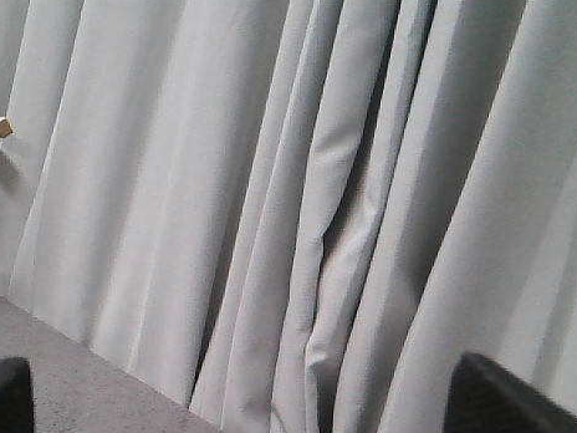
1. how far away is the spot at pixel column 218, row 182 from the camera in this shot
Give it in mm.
Estimated at 719 mm.
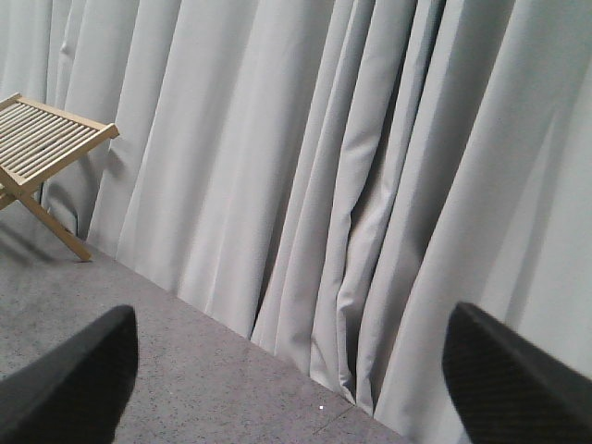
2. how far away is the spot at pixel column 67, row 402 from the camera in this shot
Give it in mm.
Estimated at 80 mm.
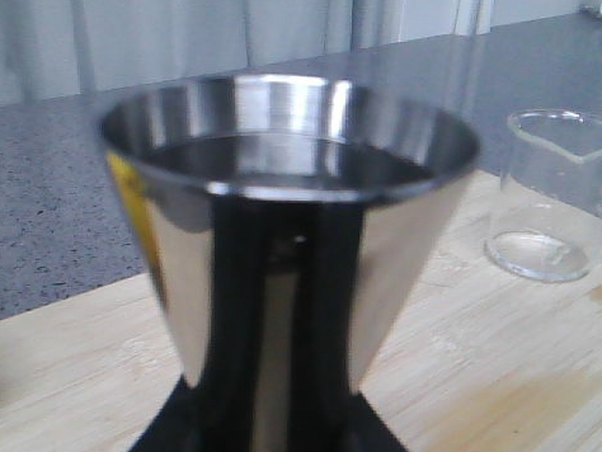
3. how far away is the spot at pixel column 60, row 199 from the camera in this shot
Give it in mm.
Estimated at 359 mm.
